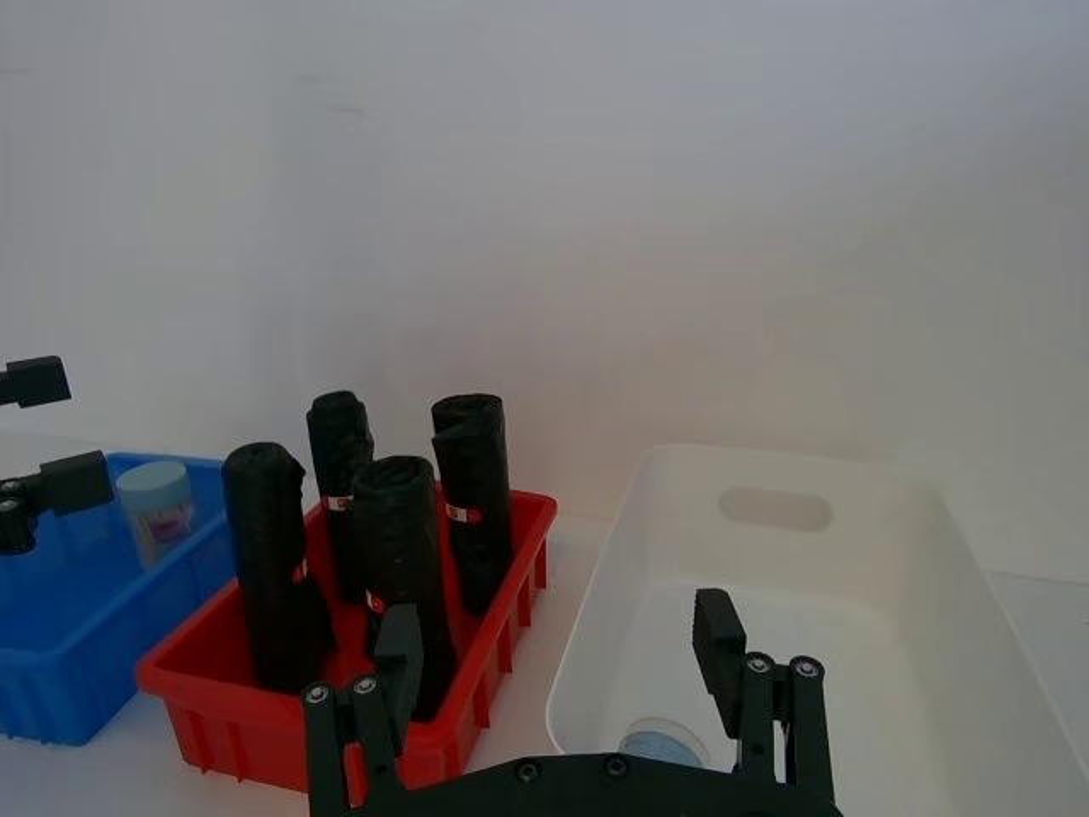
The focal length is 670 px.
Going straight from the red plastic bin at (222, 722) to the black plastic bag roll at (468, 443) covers 20.1 cm.
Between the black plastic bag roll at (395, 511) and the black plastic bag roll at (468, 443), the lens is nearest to the black plastic bag roll at (395, 511).
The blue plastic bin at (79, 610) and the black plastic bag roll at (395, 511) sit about 33.3 cm from each other.
